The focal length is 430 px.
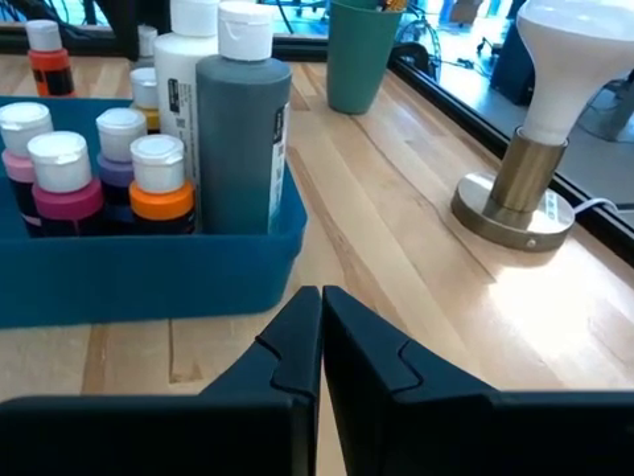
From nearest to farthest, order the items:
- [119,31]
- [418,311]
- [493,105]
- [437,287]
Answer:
1. [418,311]
2. [437,287]
3. [119,31]
4. [493,105]

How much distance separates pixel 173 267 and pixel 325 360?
148 mm

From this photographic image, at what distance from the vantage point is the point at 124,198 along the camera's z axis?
236 mm

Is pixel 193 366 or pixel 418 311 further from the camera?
pixel 418 311

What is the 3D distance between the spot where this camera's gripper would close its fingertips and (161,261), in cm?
13.6

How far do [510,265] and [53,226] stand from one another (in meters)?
0.317

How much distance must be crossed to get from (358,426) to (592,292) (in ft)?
1.053

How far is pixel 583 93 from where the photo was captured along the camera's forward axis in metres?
0.306

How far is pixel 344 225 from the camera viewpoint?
1.169ft

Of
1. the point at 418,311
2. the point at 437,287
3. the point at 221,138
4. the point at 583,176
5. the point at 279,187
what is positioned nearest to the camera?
the point at 221,138

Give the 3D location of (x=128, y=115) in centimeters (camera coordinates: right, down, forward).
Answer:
(-10.7, -6.9, 23.7)

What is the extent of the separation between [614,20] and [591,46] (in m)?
0.020

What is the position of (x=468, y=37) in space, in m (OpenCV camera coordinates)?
(1.604, -2.134, 4.669)

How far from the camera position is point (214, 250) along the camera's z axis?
0.719 feet

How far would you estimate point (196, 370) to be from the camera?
0.757 ft

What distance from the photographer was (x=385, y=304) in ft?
0.950

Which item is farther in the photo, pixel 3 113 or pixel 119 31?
pixel 119 31

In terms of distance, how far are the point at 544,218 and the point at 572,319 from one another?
0.321 feet

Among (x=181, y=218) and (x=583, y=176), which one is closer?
(x=181, y=218)

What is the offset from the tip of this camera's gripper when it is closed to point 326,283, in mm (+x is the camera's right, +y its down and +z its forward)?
(3, 13, 188)

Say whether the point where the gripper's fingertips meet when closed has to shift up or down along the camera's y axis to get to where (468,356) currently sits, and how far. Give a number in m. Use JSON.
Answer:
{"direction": "down", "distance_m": 0.053}

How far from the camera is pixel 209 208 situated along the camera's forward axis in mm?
248

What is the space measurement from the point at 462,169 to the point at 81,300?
0.386 metres

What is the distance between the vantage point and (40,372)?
0.214 m

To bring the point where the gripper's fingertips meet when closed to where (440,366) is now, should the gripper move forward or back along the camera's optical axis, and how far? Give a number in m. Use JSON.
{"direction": "back", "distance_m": 0.043}

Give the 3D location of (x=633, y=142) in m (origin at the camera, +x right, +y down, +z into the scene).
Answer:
(2.315, -0.703, 3.289)

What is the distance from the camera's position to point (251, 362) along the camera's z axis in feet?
0.218
